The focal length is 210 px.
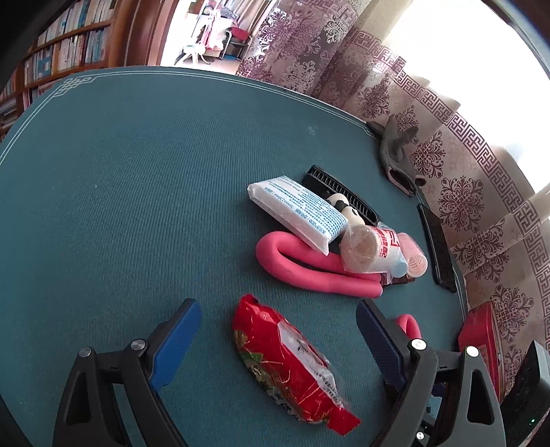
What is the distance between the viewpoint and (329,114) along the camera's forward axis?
0.36m

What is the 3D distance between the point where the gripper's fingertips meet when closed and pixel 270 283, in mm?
18

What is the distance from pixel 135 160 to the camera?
14.2 cm

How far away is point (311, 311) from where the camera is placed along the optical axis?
0.15m

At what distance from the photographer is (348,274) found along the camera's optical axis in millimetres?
161

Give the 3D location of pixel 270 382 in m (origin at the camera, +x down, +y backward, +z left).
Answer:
(0.080, -0.101, 0.004)

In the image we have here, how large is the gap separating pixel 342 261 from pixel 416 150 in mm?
445

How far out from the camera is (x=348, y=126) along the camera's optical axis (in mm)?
365

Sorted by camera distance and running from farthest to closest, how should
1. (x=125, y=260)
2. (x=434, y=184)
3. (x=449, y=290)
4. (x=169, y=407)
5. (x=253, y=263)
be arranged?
1. (x=434, y=184)
2. (x=449, y=290)
3. (x=253, y=263)
4. (x=125, y=260)
5. (x=169, y=407)

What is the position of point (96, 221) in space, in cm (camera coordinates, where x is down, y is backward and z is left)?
(-1.5, -10.8, 12.8)

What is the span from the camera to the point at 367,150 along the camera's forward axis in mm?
344

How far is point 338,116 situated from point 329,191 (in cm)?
28.2

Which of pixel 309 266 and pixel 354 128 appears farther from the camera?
pixel 354 128

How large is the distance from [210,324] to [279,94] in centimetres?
37.1

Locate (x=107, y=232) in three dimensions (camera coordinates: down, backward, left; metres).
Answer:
(-0.006, -0.110, 0.117)

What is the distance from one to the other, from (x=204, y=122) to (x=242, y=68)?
1.156 feet

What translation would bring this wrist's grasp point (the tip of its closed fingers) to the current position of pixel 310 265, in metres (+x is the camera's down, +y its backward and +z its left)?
(-0.016, -0.030, -0.025)

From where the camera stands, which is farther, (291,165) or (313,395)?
(291,165)

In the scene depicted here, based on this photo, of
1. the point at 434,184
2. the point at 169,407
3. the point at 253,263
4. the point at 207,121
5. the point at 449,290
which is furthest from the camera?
the point at 434,184

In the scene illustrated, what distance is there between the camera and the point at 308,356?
0.10 m

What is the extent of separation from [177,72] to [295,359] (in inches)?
15.90

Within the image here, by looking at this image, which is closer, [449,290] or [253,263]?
[253,263]

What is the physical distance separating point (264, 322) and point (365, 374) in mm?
107

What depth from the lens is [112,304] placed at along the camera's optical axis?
0.307 ft

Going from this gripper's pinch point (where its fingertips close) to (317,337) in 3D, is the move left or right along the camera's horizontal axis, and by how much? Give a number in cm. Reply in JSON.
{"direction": "right", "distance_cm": 2.9}

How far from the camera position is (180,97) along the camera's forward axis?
0.20 meters

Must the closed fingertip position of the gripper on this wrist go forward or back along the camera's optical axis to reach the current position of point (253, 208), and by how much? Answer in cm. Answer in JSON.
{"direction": "forward", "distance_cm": 4.1}
